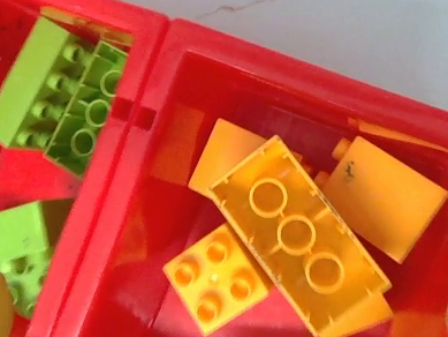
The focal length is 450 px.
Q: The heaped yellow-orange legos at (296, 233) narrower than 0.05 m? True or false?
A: true
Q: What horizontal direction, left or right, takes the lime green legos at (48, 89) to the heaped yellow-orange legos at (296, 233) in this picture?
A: right
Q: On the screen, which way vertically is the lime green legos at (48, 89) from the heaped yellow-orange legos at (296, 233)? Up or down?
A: up
